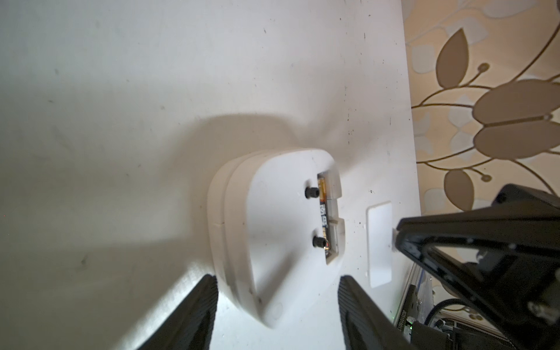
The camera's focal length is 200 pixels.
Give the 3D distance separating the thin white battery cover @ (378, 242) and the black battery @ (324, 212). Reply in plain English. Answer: The distance separating the thin white battery cover @ (378, 242) and the black battery @ (324, 212) is roughly 203 mm.
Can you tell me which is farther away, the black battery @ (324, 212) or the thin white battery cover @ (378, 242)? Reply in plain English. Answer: Comparing how far the black battery @ (324, 212) and the thin white battery cover @ (378, 242) are from the camera, the farther is the thin white battery cover.
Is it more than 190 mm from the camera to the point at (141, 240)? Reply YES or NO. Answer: NO.
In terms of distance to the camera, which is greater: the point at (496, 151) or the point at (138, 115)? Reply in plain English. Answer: Measured from the camera, the farther of the point at (496, 151) and the point at (138, 115) is the point at (496, 151).
